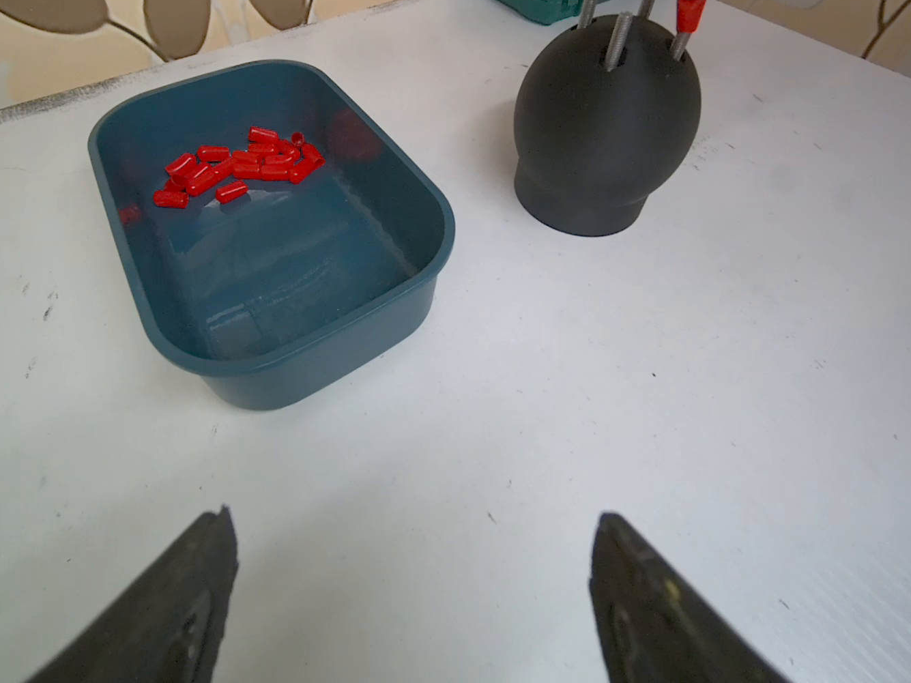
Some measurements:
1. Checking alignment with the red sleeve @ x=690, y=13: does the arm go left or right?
right
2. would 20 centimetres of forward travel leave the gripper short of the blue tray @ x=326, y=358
no
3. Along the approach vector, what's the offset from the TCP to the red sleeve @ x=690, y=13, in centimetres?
24.1
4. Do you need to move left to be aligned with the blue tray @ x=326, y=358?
yes
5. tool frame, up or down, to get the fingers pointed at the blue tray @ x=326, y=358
down
